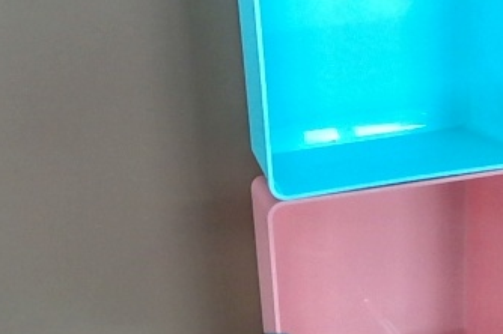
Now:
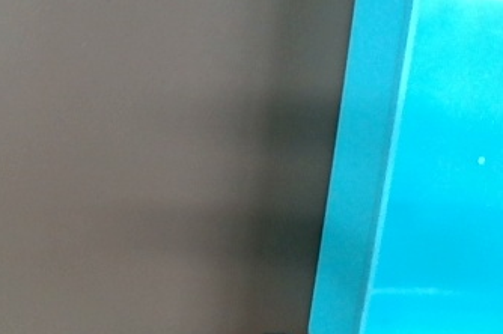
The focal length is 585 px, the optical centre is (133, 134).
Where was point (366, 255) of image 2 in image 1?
[257, 54]
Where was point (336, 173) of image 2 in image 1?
[240, 15]
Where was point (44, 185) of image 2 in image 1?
[22, 68]
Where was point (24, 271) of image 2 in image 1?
[20, 140]
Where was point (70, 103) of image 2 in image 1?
[28, 0]
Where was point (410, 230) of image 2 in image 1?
[313, 55]
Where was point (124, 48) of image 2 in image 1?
out of view
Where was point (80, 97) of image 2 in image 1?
out of view
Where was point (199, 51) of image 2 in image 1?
out of view
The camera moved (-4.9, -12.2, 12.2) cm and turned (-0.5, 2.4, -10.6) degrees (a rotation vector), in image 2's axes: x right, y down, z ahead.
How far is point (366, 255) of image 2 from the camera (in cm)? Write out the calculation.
In image 1: (257, 54)
Lens distortion: small
With the camera's turn undone = (257, 54) rotated by (0.5, -2.4, 10.6) degrees = (245, 71)
Parallax in y = 71 - 255 = -184 px
Pixels from centre = 71 - 134 = -63 px
Depth = (focal length * move down - pixels from centre * move ahead) / parallax = (585 * (-12.2) - (-63) * 12.2) / (-184) = (-7137 - (-768.6)) / (-184) = -6368.4 / (-184) = 34.6 cm
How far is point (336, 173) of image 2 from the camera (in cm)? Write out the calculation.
In image 1: (240, 15)
Lens distortion: small
With the camera's turn undone = (240, 15) rotated by (0.5, -2.4, 10.6) degrees = (235, 30)
Parallax in y = 30 - 173 = -143 px
Pixels from centre = 30 - 134 = -104 px
Depth = (focal length * move down - pixels from centre * move ahead) / parallax = (585 * (-12.2) - (-104) * 12.2) / (-143) = (-7137 - (-1268.8)) / (-143) = -5868.2 / (-143) = 41.0 cm
